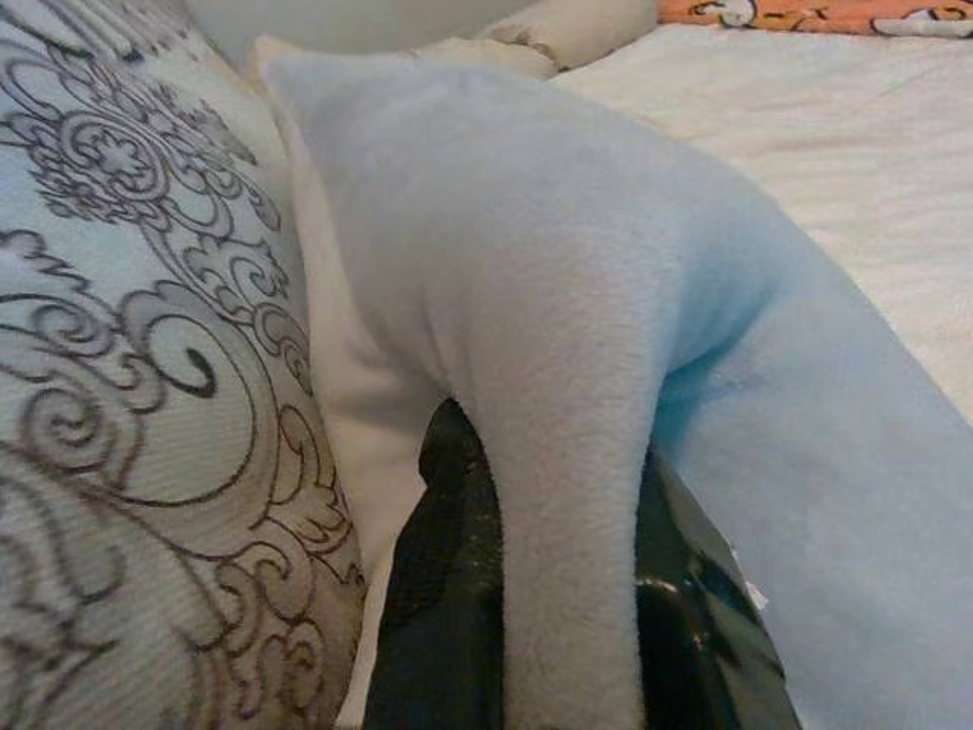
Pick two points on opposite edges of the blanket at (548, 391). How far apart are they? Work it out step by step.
True size ≈ 12.5 cm
Opposite edges: (316, 392), (935, 390)
Size in pixels = sqrt((935 - 316)^2 + (392 - 390)^2) = 619 px
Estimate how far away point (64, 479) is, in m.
0.09
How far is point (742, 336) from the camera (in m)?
0.10
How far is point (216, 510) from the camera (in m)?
0.11
